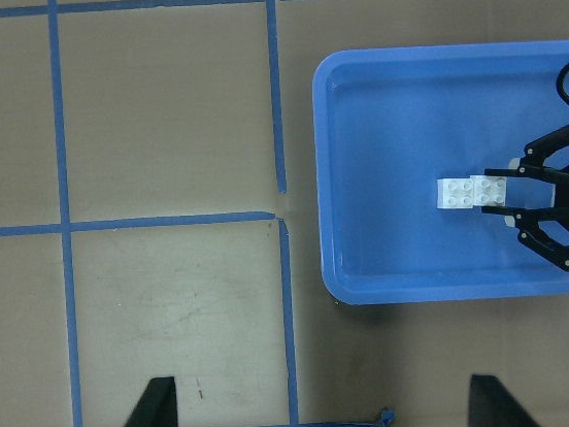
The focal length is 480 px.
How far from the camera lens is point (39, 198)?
1.750 ft

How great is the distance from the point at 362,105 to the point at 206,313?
28.8 cm

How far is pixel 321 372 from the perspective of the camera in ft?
1.759

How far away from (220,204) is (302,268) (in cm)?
11.6

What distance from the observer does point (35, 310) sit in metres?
0.536

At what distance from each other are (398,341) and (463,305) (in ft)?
0.272

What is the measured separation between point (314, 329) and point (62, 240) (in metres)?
0.298

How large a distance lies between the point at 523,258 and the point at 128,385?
46.3cm

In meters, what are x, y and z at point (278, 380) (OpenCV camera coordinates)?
(-0.006, 0.186, 0.536)

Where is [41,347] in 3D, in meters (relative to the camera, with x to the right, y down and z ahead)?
(-0.271, 0.149, 0.537)

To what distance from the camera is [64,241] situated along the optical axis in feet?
1.754

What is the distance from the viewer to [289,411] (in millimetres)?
537

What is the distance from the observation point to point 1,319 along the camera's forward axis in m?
0.536

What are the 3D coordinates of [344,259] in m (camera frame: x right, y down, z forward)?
(0.067, 0.051, 0.532)

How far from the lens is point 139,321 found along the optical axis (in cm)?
53.6

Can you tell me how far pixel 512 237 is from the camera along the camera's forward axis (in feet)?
1.739

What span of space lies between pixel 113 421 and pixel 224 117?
0.362 meters

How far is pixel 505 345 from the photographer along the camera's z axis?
53.4 cm
